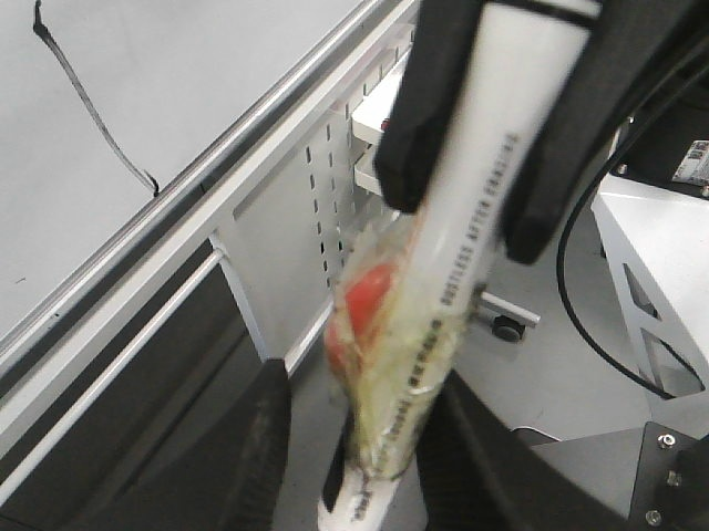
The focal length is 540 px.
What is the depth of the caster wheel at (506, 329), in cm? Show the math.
Actual size ≈ 7.1 cm
Edge pixels: (493, 322), (522, 337)
Apparent size = √((522 − 493)² + (337 − 322)²) = 33 px
Distance = focal length × actual size / apparent size = 540 × 7.1 / 33 = 116.2 cm
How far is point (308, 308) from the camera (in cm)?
75.9
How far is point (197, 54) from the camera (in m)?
0.377
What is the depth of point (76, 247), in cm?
34.9
